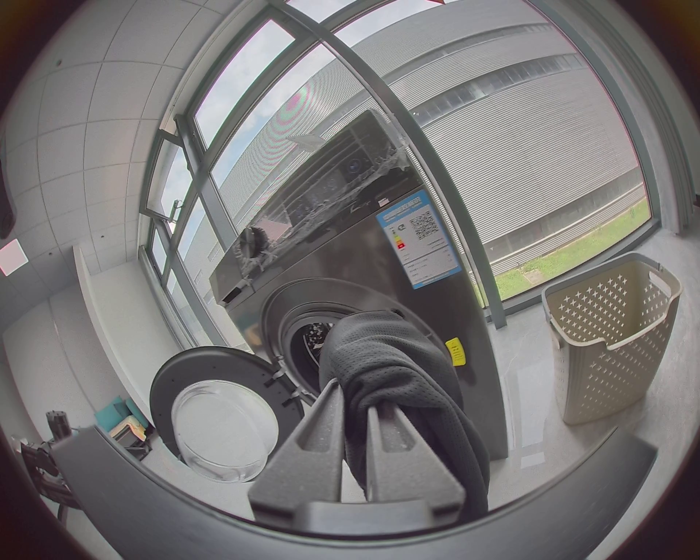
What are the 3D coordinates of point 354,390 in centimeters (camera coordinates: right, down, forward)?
(0.2, 4.9, 7.5)

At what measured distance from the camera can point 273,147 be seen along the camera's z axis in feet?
3.486

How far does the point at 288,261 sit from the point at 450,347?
0.293 metres

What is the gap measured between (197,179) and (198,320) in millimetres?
1795

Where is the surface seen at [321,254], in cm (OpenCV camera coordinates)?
(-4.4, -3.7, 28.2)

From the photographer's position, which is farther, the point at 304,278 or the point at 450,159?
the point at 450,159

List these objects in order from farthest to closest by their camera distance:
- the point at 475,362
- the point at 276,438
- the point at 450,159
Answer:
the point at 450,159
the point at 276,438
the point at 475,362

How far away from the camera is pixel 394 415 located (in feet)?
0.196

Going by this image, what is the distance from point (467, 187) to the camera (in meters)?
0.734

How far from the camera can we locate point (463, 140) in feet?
2.161

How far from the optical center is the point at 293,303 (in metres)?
0.361

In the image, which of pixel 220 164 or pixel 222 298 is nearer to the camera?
pixel 222 298

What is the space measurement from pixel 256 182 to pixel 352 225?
4.444 feet

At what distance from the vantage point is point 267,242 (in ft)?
1.019

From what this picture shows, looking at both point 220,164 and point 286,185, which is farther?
point 220,164

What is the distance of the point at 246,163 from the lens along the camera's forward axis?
119.6 cm

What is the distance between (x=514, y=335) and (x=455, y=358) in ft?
2.401

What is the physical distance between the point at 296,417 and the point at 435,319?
1.523 ft

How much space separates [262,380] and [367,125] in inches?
22.17

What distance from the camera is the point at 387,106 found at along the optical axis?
0.645 meters

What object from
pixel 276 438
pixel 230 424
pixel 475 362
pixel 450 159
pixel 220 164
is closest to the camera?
pixel 475 362

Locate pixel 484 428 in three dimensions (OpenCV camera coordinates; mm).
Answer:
(285, 318, 281)

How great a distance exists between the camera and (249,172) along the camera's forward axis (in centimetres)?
121.6
